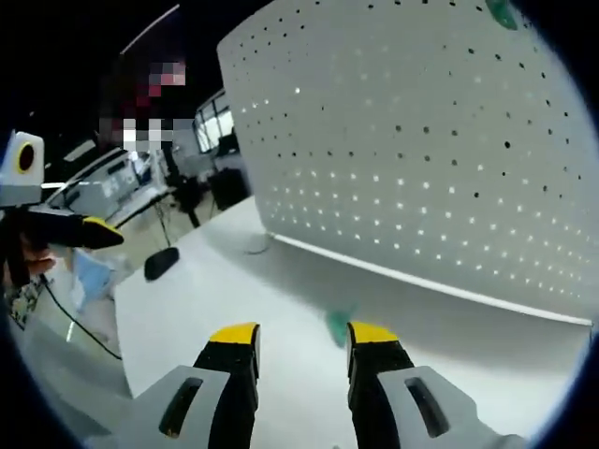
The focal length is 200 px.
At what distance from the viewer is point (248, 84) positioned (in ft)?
0.682

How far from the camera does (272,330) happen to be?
0.202 meters

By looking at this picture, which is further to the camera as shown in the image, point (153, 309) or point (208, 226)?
point (208, 226)

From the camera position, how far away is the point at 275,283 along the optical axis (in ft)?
0.876

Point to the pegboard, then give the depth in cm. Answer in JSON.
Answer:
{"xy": [421, 168], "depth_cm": 14.9}

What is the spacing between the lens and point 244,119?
24.9cm

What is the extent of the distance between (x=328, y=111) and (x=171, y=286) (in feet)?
1.201

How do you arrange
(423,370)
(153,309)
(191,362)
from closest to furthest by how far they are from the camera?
(423,370) → (191,362) → (153,309)

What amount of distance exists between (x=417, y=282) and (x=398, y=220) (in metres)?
0.088

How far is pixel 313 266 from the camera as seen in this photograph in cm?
28.5

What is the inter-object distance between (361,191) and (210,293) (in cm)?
25.5

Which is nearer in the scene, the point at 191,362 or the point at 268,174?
the point at 191,362

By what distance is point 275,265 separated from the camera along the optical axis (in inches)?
11.91

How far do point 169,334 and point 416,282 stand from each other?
33.9 cm

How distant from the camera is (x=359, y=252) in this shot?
25.3 cm

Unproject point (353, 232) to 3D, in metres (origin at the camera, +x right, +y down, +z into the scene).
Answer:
(0.063, 0.001, 0.243)

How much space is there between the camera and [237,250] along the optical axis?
0.358 metres

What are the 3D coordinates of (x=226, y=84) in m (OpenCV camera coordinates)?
(-0.118, -0.228, 0.228)
